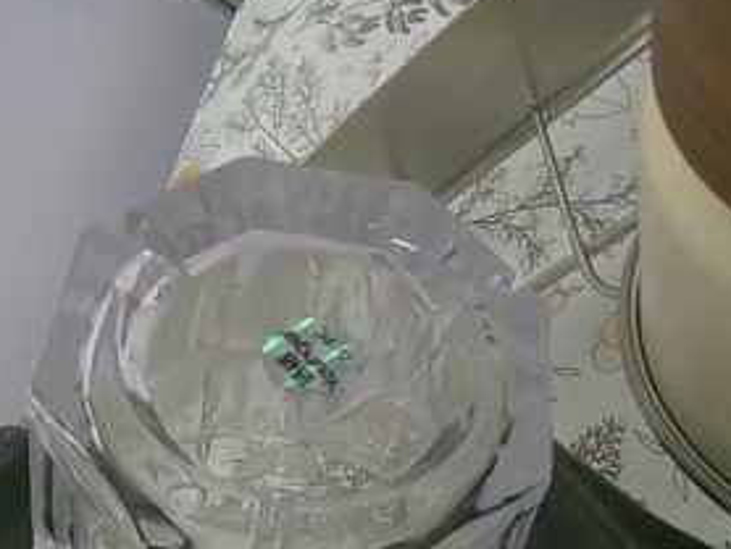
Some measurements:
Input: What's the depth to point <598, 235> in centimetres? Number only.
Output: 24.4
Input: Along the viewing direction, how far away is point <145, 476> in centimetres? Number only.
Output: 11.7
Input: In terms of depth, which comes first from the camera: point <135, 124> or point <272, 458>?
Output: point <272, 458>
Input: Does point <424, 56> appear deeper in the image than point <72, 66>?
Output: no
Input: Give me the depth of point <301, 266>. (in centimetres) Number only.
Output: 13.4
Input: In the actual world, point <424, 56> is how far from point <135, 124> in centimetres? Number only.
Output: 33.2
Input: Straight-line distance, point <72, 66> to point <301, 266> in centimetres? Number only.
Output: 39.0
